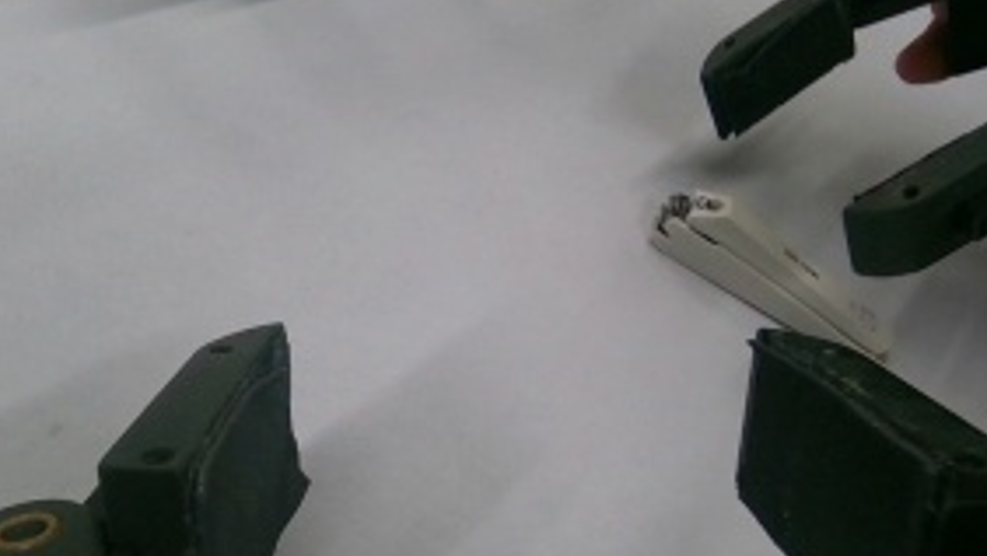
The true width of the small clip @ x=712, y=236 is 1.6 cm.
